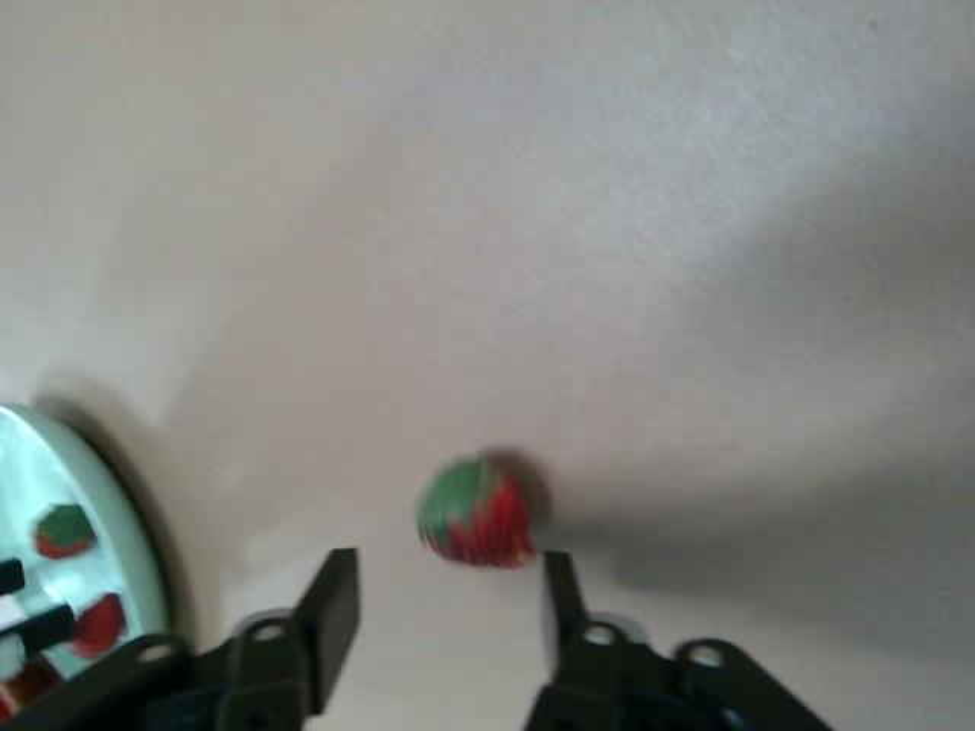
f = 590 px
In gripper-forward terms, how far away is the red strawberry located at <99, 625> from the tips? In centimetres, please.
16.9 cm.
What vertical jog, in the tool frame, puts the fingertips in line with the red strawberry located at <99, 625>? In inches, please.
Down: 4.4 in.
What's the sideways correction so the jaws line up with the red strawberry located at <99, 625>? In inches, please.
Left: 8.6 in.
